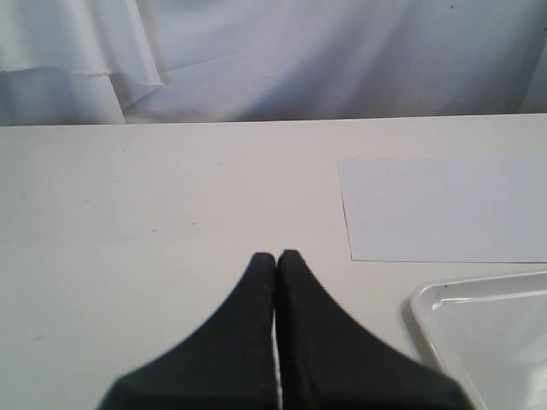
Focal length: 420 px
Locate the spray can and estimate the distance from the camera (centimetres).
No spray can in this image
